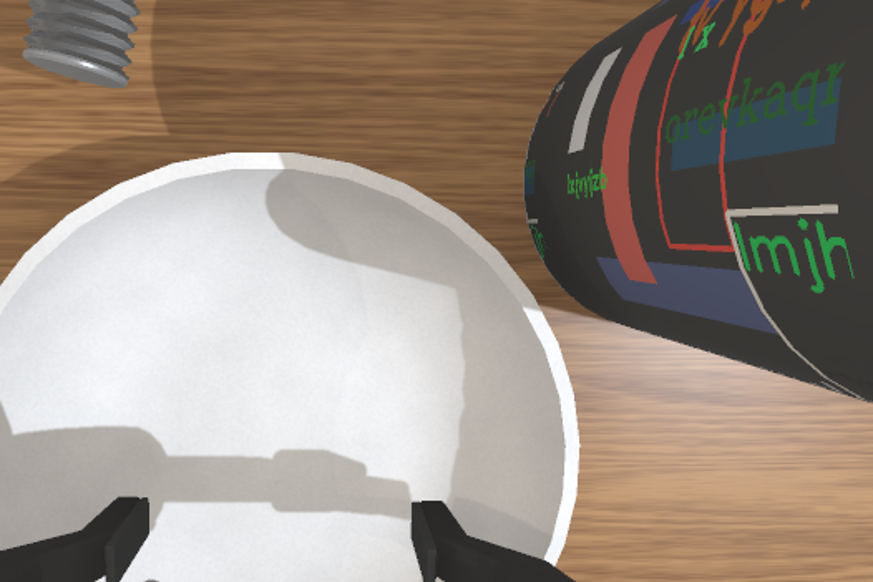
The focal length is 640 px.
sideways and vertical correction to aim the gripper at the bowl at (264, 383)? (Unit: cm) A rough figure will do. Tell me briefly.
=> 0 centimeters to the left and 3 centimeters up.
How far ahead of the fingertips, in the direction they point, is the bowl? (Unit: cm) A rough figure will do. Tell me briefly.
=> About 1 centimeter along the axis.
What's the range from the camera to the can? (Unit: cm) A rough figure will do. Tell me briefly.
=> Maybe 8 centimeters.
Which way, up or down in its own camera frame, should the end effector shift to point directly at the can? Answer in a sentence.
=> The answer is up.
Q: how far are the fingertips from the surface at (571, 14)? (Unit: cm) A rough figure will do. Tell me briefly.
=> approx 14 centimeters
